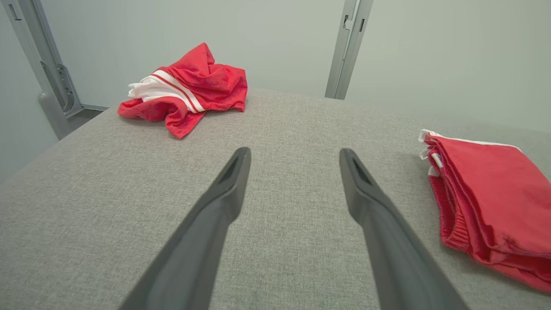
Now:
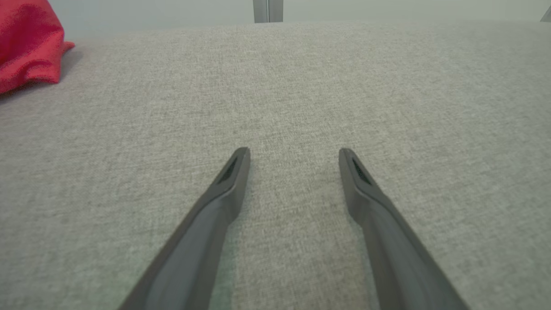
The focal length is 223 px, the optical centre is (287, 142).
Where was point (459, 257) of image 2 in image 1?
[400, 211]
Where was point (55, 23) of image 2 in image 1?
[245, 84]
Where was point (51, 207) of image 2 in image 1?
[259, 158]
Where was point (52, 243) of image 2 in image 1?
[262, 168]
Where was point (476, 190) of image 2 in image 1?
[418, 196]
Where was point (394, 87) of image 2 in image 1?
[399, 151]
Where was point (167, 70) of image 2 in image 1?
[291, 118]
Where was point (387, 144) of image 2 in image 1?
[386, 172]
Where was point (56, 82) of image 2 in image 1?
[243, 111]
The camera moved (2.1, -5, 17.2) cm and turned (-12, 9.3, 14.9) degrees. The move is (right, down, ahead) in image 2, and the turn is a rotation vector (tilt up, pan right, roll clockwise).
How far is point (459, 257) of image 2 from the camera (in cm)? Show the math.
Same point in image 1: (400, 211)
Lens distortion: too large to triangulate
Estimated depth ≈ 8.2 cm
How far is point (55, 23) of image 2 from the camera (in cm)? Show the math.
Same point in image 1: (245, 84)
Lens distortion: too large to triangulate
Estimated depth ≈ 16.3 cm
